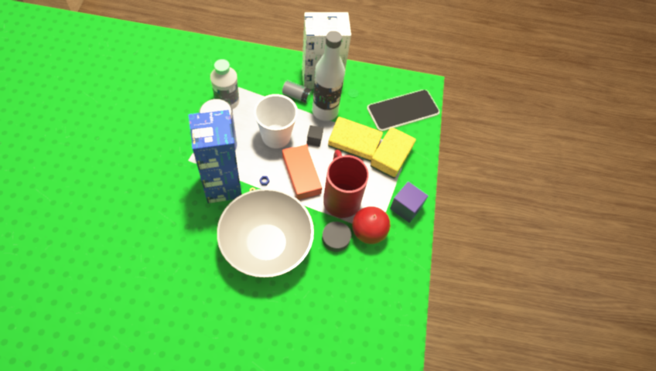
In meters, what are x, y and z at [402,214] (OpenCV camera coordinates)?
(0.151, 0.059, 1.064)

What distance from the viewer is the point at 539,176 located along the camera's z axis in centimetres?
200.6

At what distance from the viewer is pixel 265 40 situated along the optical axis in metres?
2.229

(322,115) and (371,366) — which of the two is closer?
(371,366)

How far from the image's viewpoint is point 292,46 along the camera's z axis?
222.4cm

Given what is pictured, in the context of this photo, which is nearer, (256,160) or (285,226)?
(285,226)

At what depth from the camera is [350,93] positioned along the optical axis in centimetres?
121.6

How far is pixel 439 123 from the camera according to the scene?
1.197 meters

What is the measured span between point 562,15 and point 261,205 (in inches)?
80.05

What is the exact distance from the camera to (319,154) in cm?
113.3

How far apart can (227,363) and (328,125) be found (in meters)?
0.542

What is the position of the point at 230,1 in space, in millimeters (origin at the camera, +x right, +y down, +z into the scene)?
(-428, -810, 2321)

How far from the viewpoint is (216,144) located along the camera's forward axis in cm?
88.6

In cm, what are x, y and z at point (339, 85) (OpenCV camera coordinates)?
(2.5, -20.6, 108.3)

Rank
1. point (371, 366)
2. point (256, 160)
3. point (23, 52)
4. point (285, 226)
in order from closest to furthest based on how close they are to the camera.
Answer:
point (371, 366) → point (285, 226) → point (256, 160) → point (23, 52)

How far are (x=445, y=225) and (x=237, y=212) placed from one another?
104.7 cm

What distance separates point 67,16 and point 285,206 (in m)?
0.742

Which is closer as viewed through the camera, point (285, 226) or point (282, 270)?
point (282, 270)

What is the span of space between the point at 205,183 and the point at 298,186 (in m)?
0.187

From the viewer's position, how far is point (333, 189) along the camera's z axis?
0.979 metres

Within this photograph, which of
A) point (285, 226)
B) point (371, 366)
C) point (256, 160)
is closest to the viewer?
point (371, 366)

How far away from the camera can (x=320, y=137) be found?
3.664ft

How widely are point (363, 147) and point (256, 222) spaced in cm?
27.8
